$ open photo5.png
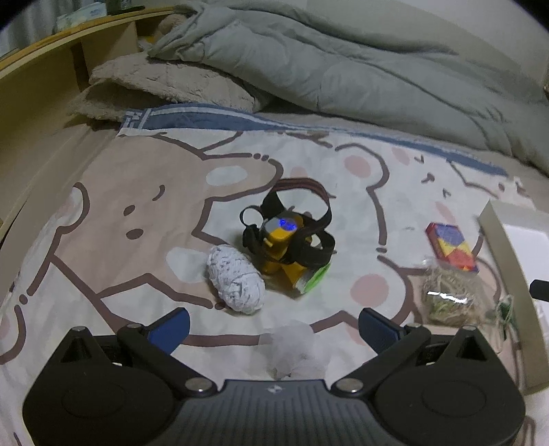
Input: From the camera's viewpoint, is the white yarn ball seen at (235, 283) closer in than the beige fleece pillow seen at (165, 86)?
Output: yes
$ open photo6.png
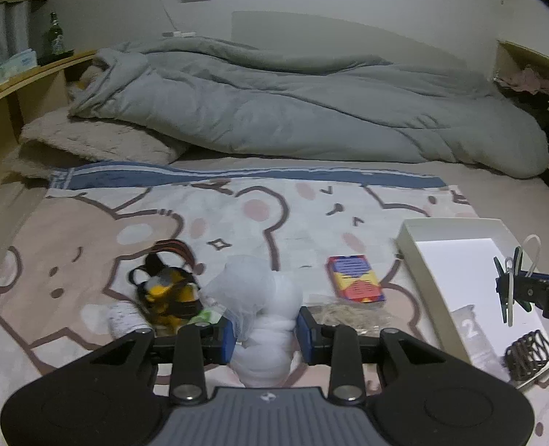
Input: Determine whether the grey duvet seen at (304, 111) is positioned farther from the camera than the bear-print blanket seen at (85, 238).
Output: yes
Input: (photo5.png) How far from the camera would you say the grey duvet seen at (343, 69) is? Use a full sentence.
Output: Looking through the camera, the grey duvet seen at (343, 69) is about 514mm away.
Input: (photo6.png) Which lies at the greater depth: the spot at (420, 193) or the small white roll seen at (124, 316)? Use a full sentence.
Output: Measured from the camera, the farther of the spot at (420, 193) and the small white roll seen at (124, 316) is the spot at (420, 193).
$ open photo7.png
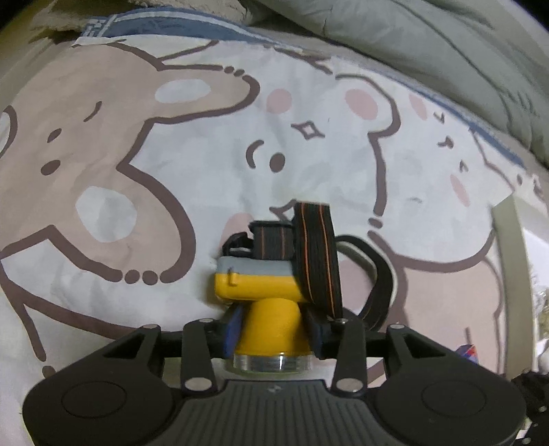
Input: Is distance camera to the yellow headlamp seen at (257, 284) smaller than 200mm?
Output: yes
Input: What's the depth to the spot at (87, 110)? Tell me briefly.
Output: The camera depth at the spot at (87, 110) is 201mm.
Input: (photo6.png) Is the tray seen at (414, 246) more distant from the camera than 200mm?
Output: yes
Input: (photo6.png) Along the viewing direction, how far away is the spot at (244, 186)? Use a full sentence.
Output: Along the camera's viewing axis, the spot at (244, 186) is 498mm out.
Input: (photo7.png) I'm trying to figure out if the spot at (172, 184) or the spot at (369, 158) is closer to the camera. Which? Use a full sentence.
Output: Checking the spot at (172, 184) against the spot at (369, 158), the one with less depth is the spot at (172, 184).
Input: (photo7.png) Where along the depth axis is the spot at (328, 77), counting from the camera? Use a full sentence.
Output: The spot at (328, 77) has a depth from the camera of 269mm.
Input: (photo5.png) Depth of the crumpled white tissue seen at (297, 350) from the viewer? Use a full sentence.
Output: The crumpled white tissue seen at (297, 350) has a depth from the camera of 201mm.
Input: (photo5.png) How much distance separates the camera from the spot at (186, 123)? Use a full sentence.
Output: The range from the camera to the spot at (186, 123) is 445mm.
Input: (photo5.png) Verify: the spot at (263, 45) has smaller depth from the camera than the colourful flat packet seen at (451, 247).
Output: no
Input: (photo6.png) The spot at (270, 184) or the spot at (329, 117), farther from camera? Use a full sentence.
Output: Between the spot at (270, 184) and the spot at (329, 117), the more distant from the lens is the spot at (329, 117).
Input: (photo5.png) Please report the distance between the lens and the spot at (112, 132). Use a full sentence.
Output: Looking through the camera, the spot at (112, 132) is about 476mm away.
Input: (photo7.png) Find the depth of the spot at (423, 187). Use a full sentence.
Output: The spot at (423, 187) has a depth from the camera of 251mm.
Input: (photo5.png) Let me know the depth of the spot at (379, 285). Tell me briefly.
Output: From the lens, the spot at (379, 285) is about 277mm away.
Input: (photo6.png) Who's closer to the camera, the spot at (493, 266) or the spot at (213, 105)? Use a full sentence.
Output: Looking at the spot at (493, 266) and the spot at (213, 105), what sits nearer the lens is the spot at (493, 266).
